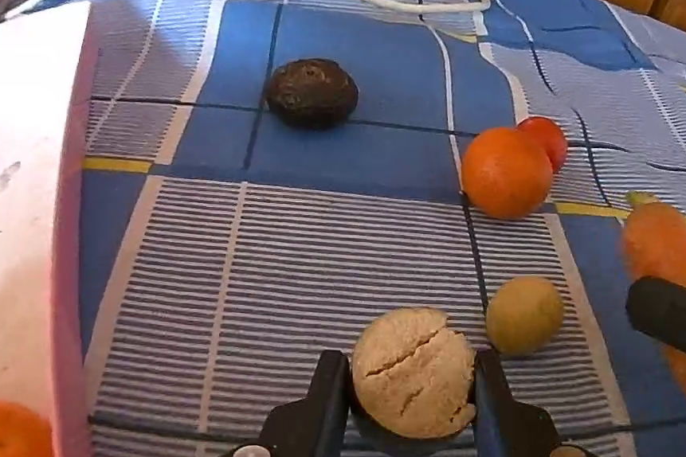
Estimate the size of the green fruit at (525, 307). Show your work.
Real size ~ 2.6 cm
Endpoints: (525, 276), (525, 353)
Apparent size = 353 - 276 = 77 px
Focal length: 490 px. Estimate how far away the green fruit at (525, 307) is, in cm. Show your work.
Depth = focal length * real size / apparent size = 490 * 2.6 / 77 = 16.5 cm
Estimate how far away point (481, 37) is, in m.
0.316
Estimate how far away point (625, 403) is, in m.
0.157
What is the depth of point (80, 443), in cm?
9.9
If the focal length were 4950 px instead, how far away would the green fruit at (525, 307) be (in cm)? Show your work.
Depth = focal length * real size / apparent size = 4950 * 2.6 / 77 = 167.1 cm
